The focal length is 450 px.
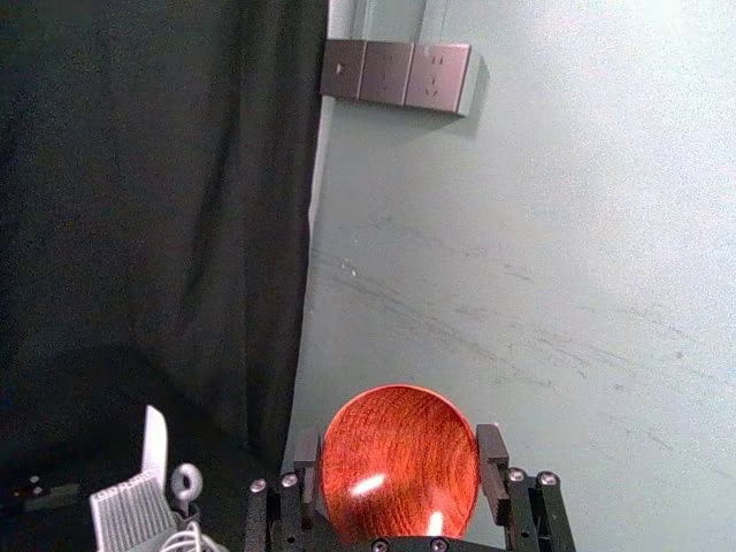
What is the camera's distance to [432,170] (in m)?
0.696

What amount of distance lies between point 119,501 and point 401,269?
0.583 metres

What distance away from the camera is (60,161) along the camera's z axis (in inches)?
24.26

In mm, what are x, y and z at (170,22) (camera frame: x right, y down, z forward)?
(-277, -359, 632)

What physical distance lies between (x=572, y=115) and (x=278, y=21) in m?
0.468

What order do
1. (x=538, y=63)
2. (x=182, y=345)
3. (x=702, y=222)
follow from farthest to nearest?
1. (x=182, y=345)
2. (x=538, y=63)
3. (x=702, y=222)

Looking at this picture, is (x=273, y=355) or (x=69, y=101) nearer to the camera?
(x=69, y=101)

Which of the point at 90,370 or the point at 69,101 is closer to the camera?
the point at 69,101

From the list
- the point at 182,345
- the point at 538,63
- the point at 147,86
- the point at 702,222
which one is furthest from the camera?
the point at 182,345

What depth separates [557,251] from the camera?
1.983 feet

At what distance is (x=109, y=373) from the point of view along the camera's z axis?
70.4cm

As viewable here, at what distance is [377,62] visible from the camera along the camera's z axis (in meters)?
0.685

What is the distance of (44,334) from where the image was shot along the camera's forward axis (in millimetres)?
691

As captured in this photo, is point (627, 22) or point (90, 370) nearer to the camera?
point (627, 22)

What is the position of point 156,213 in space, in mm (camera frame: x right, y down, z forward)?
(-337, -103, 723)

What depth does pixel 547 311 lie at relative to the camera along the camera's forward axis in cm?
62.4

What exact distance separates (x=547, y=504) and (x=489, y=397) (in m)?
0.605

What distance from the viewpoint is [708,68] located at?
0.478 m

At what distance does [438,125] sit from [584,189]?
23.1 cm

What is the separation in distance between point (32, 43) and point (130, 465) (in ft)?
1.751

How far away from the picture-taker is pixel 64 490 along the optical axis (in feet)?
1.178

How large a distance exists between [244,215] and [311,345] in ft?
0.960

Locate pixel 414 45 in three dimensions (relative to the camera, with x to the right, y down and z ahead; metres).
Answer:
(0.067, -0.331, 0.643)
